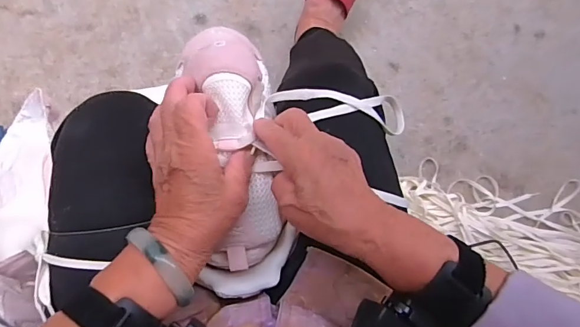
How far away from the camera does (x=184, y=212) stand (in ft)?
0.97

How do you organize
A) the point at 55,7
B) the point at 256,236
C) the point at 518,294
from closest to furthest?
the point at 518,294 → the point at 256,236 → the point at 55,7

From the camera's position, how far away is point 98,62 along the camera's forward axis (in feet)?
2.53

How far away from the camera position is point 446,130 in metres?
0.83

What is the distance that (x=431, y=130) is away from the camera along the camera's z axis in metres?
0.82

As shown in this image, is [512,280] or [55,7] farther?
[55,7]

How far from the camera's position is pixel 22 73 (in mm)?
756

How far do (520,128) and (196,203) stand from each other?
763 mm

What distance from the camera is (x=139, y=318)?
0.27 meters

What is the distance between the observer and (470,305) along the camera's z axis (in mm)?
265

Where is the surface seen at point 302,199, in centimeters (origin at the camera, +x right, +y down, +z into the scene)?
(0.9, 2.5, 29.2)

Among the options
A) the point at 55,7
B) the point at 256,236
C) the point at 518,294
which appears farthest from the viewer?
the point at 55,7

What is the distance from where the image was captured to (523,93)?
0.82m

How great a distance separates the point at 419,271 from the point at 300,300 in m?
0.14

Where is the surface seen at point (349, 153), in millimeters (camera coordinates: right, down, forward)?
(46, -8, 323)

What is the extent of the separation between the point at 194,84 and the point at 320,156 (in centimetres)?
13.1

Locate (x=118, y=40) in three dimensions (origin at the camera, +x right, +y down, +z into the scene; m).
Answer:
(-0.316, -0.226, 0.770)

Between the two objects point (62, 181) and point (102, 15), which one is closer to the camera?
point (62, 181)

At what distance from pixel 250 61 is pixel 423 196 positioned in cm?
52.5

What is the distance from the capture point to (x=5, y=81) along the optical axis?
752mm

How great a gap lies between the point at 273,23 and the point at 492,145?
1.637 feet

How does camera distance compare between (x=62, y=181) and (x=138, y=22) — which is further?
(x=138, y=22)

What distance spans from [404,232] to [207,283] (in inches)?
7.37
